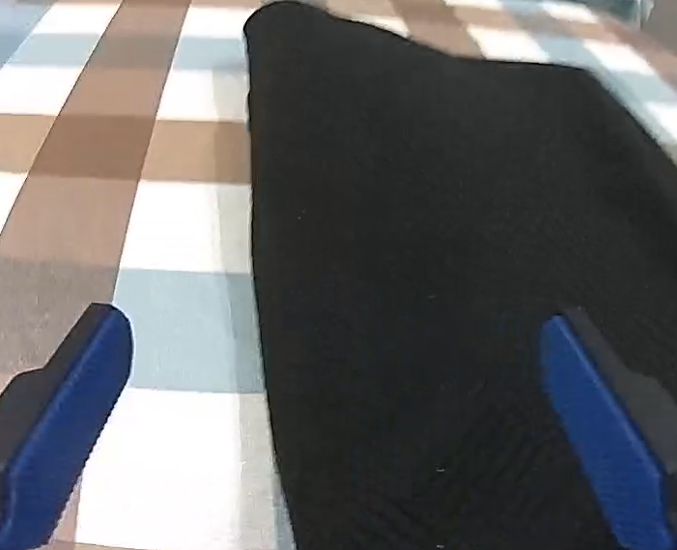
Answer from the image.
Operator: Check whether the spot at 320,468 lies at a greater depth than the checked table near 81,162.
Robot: no
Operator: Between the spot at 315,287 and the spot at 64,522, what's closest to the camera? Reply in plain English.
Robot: The spot at 64,522 is closer.
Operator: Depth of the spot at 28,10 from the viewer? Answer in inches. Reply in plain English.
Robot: 20 inches.
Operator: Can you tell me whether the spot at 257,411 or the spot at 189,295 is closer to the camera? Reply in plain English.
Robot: Should be the spot at 257,411.
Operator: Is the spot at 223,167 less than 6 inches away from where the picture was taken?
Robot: no
